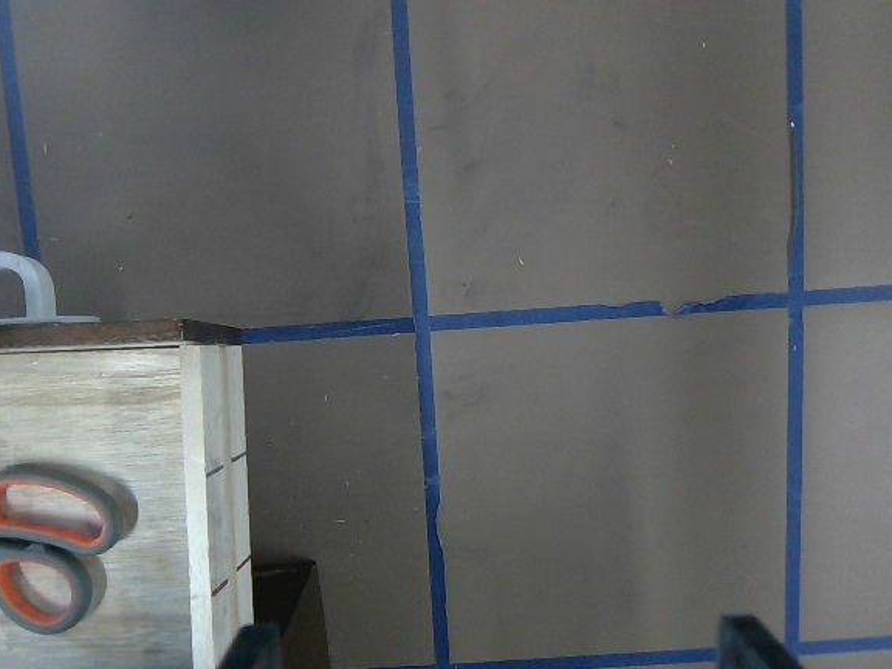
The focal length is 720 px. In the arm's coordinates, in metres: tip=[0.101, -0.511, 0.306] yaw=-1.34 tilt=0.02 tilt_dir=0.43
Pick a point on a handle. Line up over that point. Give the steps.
Handle: at (5, 566)
Where the gripper would land: (464, 422)
Offset right in the picture ≈ -0.228 m
Offset up in the picture ≈ -0.047 m
Picture right, in the arm's axes = (cos(yaw), sin(yaw)) = (cos(-1.34), sin(-1.34)) = (0.229, -0.973)
Picture up, in the arm's axes = (-sin(yaw), cos(yaw)) = (0.973, 0.229)
Move = offset right · picture right + offset up · picture up = -0.228 · (0.229, -0.973) + (-0.047) · (0.973, 0.229) = (-0.098, 0.211) m
Goal = tip + move = (0.101, -0.511) + (-0.098, 0.211) = (0.003, -0.300) m
Length of the move = √((-0.098)² + 0.211²) = 0.233 m
Already lined up (within 0.02 m)? 0.233 ≥ 0.02, so no
